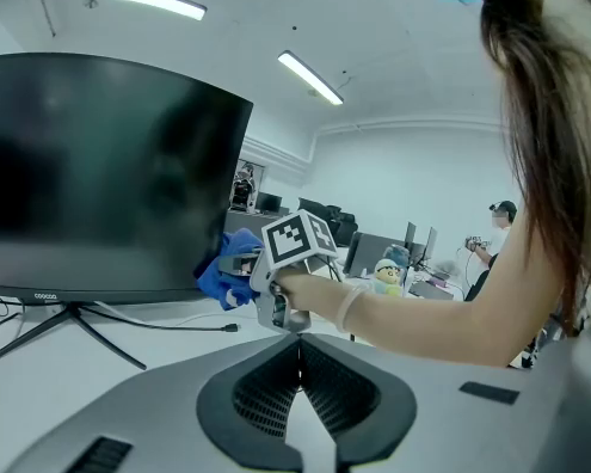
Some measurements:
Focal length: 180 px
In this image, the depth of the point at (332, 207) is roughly 2.61 metres.
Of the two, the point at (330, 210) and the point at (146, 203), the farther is the point at (330, 210).
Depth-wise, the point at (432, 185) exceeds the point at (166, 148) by 2.04 metres.
